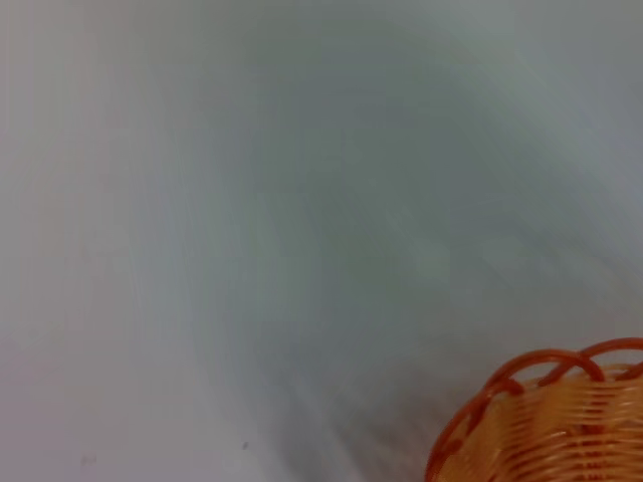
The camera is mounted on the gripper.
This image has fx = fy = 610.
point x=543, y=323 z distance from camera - 25 cm
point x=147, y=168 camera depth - 26 cm
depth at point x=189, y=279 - 24 cm
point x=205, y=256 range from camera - 25 cm
